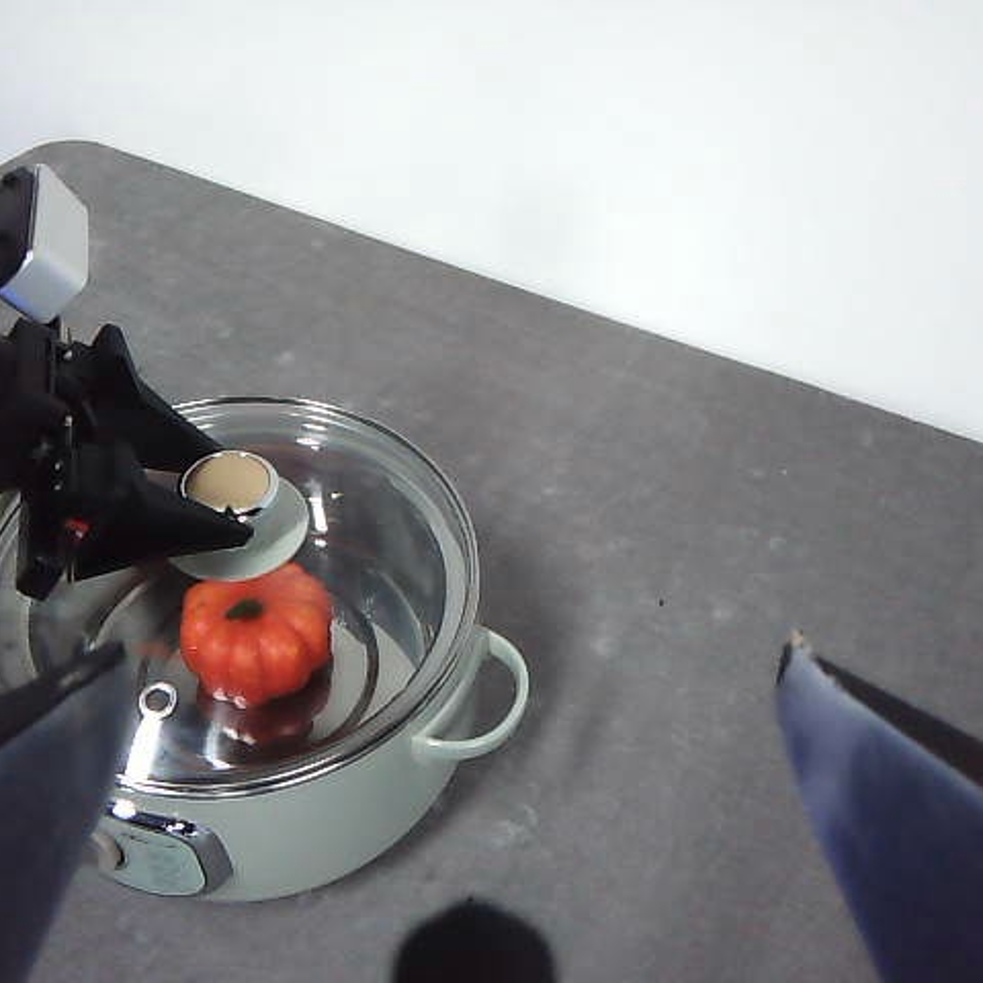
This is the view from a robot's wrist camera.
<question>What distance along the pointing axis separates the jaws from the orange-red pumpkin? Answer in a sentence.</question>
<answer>The approach-axis offset between the TCP and the orange-red pumpkin is 0.297 metres.</answer>
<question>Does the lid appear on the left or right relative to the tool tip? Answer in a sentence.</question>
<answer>For alignment with the lid, the direction of travel is left.</answer>
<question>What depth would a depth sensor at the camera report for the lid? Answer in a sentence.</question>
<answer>From the viewpoint of this photo, the lid is 0.542 metres away.</answer>
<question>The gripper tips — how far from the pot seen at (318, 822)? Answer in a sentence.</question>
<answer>Measured at the fingertips, my distance to the pot is 0.315 metres.</answer>
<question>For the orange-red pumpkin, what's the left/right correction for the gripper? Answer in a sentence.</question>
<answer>The horizontal offset in the image from the tool tip to the orange-red pumpkin is 0.103 metres to the left.</answer>
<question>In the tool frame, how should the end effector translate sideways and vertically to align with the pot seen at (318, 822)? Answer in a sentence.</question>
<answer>Aligning the claw with the pot seen at (318, 822) in the end effector's frame takes 0.062 metres to the left and 0.218 metres down.</answer>
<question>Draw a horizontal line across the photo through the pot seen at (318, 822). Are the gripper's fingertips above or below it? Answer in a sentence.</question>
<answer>The gripper's fingertips appear above the pot seen at (318, 822) in the photo.</answer>
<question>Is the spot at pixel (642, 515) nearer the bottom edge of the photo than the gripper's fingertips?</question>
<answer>No.</answer>
